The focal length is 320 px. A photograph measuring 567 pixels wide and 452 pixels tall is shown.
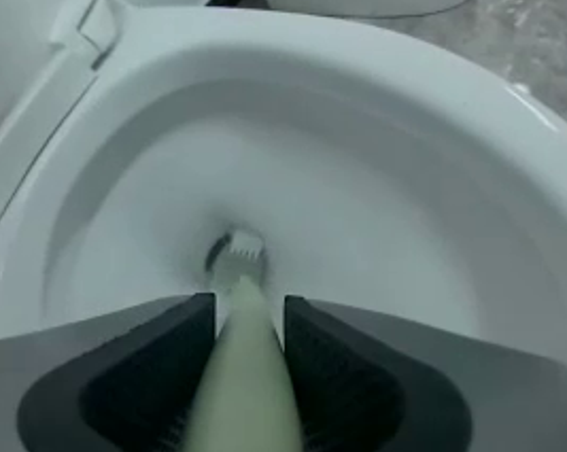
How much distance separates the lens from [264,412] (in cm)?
8.9

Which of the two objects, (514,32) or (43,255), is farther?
(514,32)

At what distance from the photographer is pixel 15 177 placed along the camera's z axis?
0.22 meters

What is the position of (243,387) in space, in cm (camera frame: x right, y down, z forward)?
(-1.1, 5.0, 9.8)

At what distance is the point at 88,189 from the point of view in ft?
0.94

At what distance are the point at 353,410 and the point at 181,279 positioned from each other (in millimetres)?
333

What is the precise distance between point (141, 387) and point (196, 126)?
278 mm

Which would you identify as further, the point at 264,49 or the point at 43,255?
the point at 43,255

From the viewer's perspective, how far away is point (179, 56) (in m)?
0.23

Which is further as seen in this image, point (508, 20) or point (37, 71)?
point (508, 20)

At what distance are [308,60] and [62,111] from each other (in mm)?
223

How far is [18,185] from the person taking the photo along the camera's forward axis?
22.6 centimetres

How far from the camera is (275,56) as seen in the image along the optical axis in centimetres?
19.4

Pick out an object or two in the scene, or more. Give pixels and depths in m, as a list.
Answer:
- toilet brush (234, 431): 0.082 m

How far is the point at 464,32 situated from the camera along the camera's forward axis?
1.886 ft

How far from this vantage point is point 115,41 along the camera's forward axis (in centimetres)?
25.5

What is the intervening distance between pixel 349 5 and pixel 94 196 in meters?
0.73

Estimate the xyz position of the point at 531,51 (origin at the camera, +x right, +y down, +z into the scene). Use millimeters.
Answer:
(527, -321, 511)
